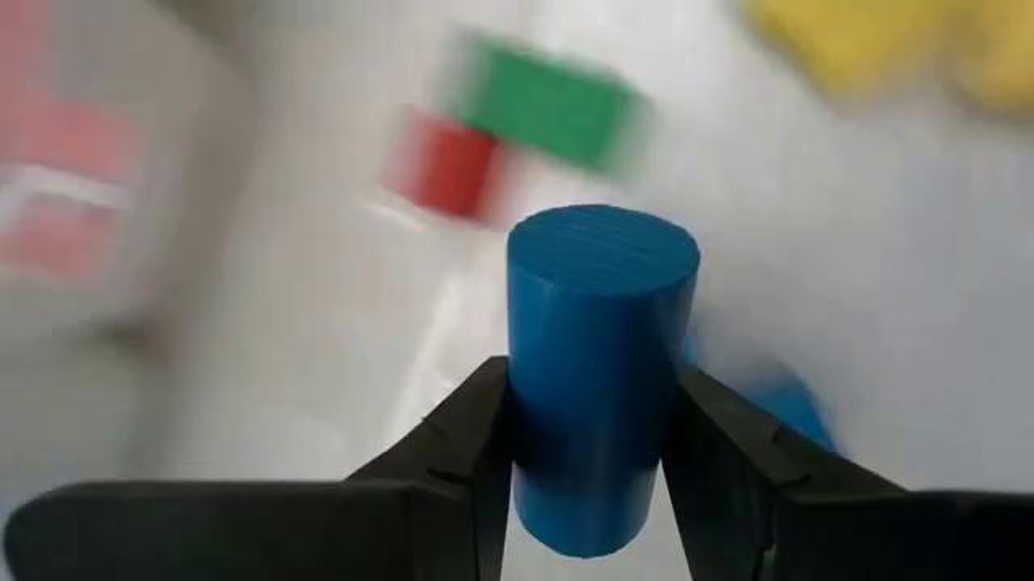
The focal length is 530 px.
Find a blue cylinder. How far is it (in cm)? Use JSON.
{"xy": [601, 372], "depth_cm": 7.3}
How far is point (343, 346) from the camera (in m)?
0.209
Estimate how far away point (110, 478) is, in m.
0.227
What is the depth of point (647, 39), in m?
0.172
